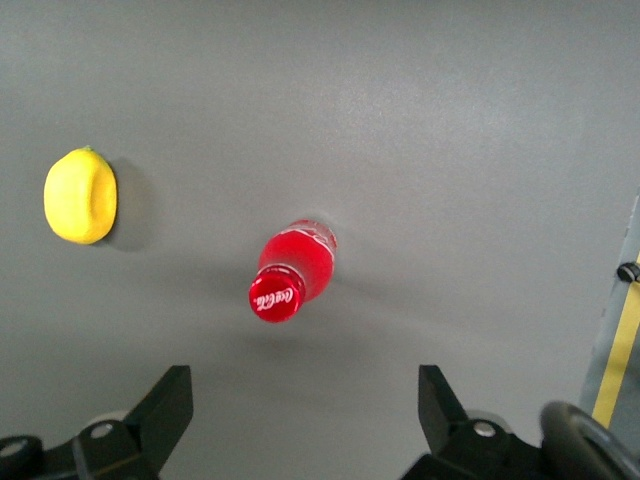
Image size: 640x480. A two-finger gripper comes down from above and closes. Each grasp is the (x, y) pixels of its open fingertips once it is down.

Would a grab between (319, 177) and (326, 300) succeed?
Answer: No

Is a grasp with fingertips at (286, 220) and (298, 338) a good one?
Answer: Yes

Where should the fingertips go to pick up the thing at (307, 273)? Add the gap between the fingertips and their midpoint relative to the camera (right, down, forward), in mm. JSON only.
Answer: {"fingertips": [[252, 249], [326, 297]], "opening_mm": 49, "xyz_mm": [-19, 19, 216]}

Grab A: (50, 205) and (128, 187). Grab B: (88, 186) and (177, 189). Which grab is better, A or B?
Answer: A

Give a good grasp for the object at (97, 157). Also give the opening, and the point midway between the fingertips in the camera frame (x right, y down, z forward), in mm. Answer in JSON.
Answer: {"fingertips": [[46, 170], [132, 180]], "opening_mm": 82, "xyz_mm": [-215, -59, 348]}

